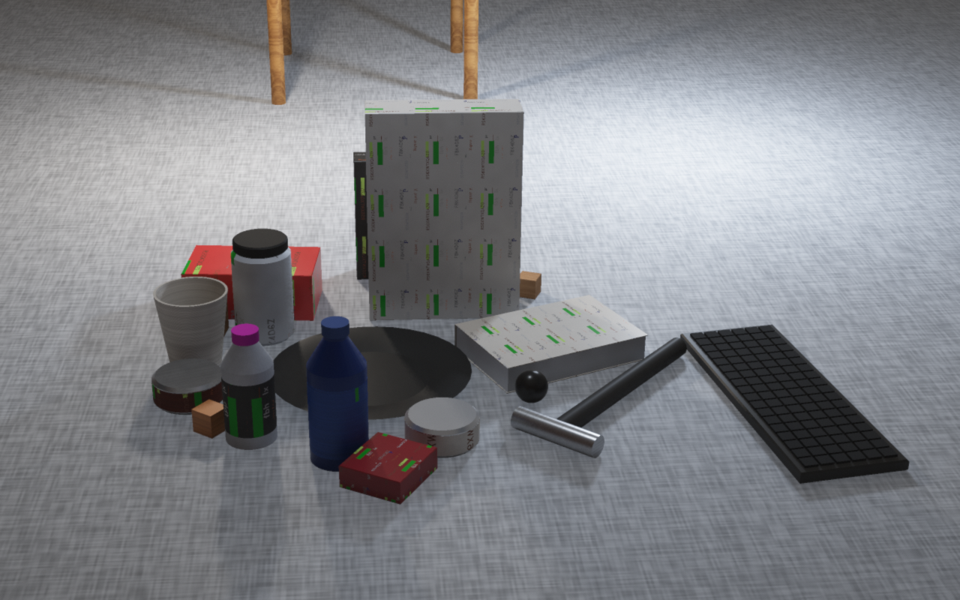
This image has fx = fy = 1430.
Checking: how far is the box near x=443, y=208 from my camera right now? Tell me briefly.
1.86 m or so.
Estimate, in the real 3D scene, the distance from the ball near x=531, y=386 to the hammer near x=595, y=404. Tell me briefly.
Approximately 0.08 m.
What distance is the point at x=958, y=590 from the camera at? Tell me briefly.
1.38 m.
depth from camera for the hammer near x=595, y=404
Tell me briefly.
The camera is 1.66 m from the hammer near x=595, y=404.
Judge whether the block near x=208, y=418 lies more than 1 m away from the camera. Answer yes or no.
yes
